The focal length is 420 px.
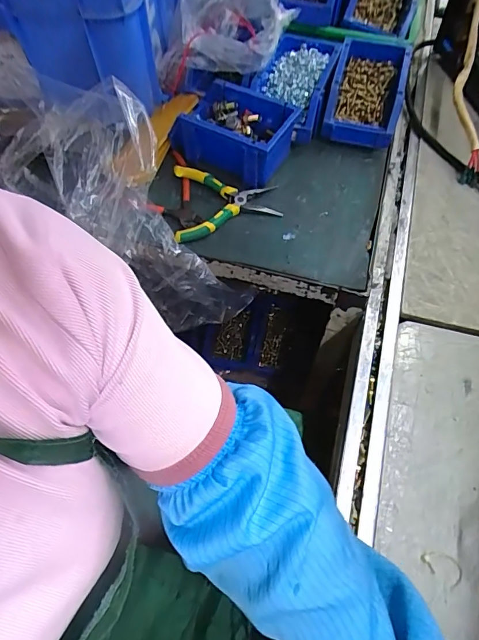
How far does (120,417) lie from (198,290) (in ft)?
1.21

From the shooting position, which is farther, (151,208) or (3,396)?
(151,208)

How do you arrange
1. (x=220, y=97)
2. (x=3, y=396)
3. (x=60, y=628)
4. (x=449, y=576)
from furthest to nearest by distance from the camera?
(x=220, y=97), (x=449, y=576), (x=60, y=628), (x=3, y=396)

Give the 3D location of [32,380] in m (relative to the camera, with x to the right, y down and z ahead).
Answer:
(-0.094, 0.028, 0.190)

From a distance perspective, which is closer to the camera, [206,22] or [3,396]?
[3,396]

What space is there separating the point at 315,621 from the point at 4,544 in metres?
0.19

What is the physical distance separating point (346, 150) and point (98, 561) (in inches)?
23.25

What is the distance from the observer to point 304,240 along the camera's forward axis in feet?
1.77

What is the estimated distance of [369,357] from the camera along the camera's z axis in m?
0.49

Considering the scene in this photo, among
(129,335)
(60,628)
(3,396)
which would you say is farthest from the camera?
(60,628)

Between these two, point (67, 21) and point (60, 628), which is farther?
point (67, 21)

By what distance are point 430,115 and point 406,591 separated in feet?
2.37

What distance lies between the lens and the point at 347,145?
0.62 meters

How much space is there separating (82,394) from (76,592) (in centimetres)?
14.0

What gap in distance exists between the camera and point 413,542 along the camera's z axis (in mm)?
390

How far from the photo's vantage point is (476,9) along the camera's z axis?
2.194 feet

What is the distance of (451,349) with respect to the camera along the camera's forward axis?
0.49 metres

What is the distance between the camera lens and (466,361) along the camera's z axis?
1.580ft

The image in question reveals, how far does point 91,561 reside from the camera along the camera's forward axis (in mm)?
258

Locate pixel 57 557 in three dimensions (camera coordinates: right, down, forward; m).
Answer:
(-0.102, 0.132, 0.234)

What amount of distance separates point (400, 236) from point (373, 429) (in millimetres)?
269

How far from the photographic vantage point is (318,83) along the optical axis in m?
0.59

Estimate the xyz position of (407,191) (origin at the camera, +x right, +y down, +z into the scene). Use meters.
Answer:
(0.249, -0.189, 0.617)
